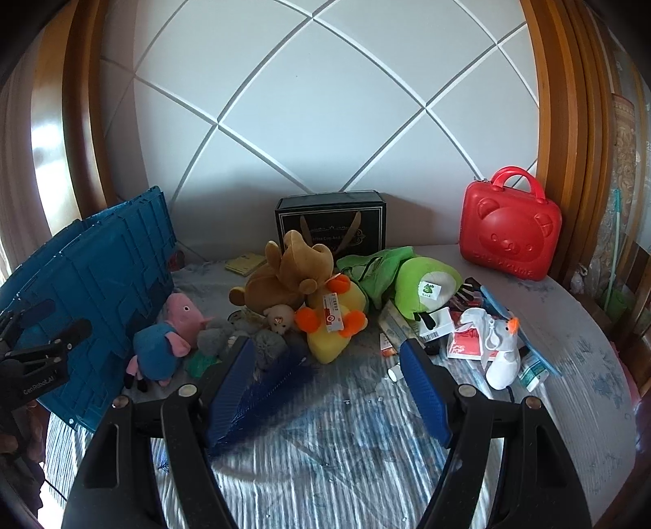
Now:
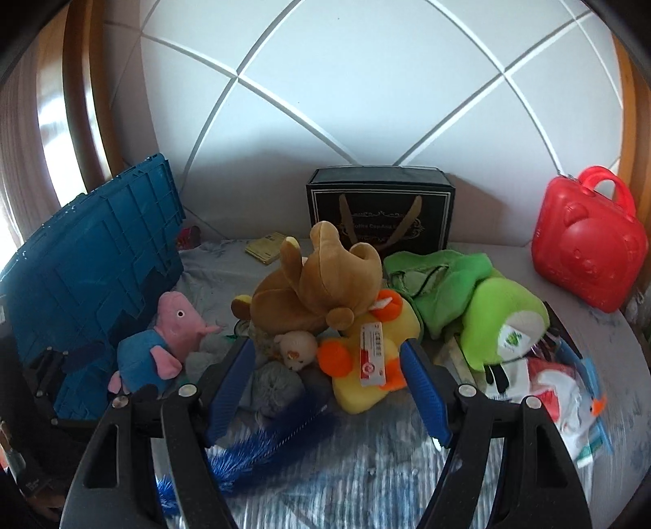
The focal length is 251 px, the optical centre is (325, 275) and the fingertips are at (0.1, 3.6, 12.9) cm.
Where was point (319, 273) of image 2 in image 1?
[292, 258]
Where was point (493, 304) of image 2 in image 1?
[411, 271]
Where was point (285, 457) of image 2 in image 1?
[279, 400]
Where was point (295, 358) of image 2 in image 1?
[280, 322]
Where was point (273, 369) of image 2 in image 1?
[264, 332]
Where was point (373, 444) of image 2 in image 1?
[344, 383]
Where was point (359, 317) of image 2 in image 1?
[321, 288]
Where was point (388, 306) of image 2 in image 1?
[340, 282]
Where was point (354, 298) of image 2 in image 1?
[316, 273]
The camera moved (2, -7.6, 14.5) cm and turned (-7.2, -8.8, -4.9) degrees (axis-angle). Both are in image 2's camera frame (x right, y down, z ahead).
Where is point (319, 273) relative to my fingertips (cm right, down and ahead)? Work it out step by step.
Match in image 1: (292, 258)
Lens distortion: small
With the camera's turn undone = (292, 258) rotated by (7.2, 8.8, 4.9) degrees = (333, 225)
Parallax in y = 225 − 273 = -48 px
Pixels from centre = 225 − 275 = -50 px
Depth = (focal length × move down − pixels from centre × move ahead) ÷ parallax = (251 × (-7.6) − (-50) × 14.5) ÷ (-48) = (-1907.6 − (-725)) ÷ (-48) = -1182.6 ÷ (-48) = 24.6 cm
Right of the camera = (x − centre x) × depth ÷ focal length = (319 − 325) × 24.6 ÷ 251 = -0.6 cm
Down from the camera = (y − centre y) × depth ÷ focal length = (273 − 275) × 24.6 ÷ 251 = -0.2 cm
Offset = (right, down, depth) − fingertips = (-0.6, -0.2, 24.6) − (0.1, 3.6, 12.9) = (-0.7, -3.8, 11.7) cm
Between the fingers? no
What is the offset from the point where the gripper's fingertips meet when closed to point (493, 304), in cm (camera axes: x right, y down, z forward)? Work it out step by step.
Match in image 1: (411, 271)
Lens distortion: too large to triangulate
Depth ≈ 24.5 cm
Right of the camera ≈ 19.8 cm
Down from the camera ≈ 3.4 cm
Offset = (right, down, depth) − fingertips = (19.8, 3.4, 24.5) − (0.1, 3.6, 12.9) = (19.7, -0.2, 11.6) cm
Between the fingers? no
